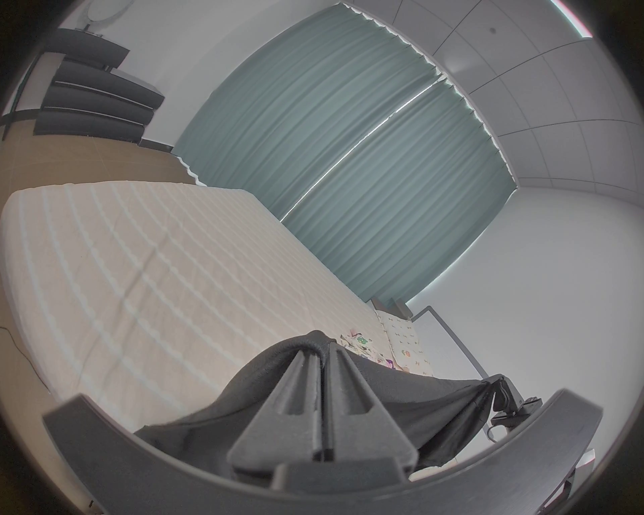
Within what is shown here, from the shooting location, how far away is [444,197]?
1.58m

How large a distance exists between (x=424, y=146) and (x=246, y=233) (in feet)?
6.11

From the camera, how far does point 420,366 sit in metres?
1.05

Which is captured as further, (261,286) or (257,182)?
(257,182)

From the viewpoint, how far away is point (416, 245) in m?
1.76

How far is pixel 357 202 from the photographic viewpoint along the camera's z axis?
5.440ft

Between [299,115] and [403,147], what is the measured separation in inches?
42.35

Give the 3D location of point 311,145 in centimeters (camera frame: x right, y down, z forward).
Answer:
(-9.6, -108.0, 150.2)

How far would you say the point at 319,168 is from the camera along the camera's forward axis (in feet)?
5.14

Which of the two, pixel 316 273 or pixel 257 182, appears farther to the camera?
pixel 257 182

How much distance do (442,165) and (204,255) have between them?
2148mm

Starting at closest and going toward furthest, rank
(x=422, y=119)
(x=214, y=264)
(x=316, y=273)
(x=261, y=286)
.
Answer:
(x=214, y=264)
(x=261, y=286)
(x=316, y=273)
(x=422, y=119)

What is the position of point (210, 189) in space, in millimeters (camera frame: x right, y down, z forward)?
(-606, -368, 814)

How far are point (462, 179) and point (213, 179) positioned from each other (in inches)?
108.18

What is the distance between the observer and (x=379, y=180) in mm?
1581

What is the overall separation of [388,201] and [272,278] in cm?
143.3

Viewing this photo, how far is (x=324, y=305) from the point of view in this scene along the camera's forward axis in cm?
90.8

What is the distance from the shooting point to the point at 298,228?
1763 millimetres

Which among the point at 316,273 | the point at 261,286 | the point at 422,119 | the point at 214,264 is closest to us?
the point at 214,264

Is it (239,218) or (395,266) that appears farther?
(395,266)

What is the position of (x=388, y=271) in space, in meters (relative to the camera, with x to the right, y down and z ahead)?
(0.754, 0.154, 1.871)

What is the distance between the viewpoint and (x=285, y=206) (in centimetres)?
169.4

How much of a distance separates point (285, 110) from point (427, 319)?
251.1cm
